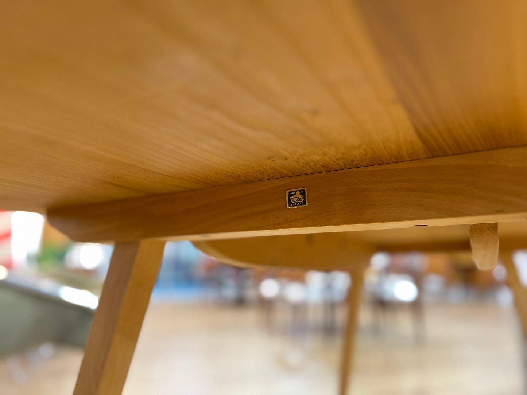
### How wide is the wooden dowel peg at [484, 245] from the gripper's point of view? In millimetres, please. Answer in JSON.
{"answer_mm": 33}

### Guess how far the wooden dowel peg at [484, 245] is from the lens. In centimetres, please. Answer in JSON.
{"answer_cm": 59.9}

